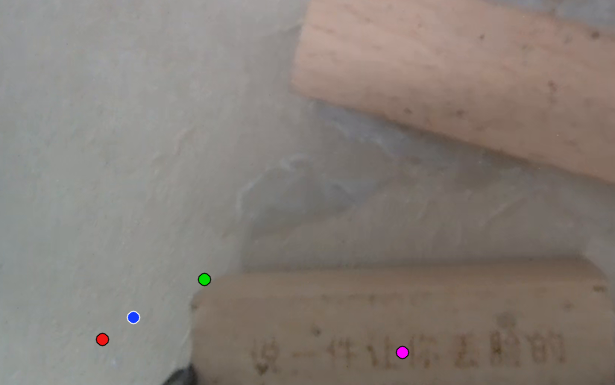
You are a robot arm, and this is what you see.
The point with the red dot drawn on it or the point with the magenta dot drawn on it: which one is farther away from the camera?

The farther one is the point with the red dot drawn on it.

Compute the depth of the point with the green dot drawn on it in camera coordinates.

I'd say 12.2 centimeters.

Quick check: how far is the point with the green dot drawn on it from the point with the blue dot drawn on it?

It comes to 1.9 centimeters.

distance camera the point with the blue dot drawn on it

Depth: 12.8 centimeters.

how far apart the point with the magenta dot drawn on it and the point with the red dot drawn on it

That's roughly 7.4 centimeters.

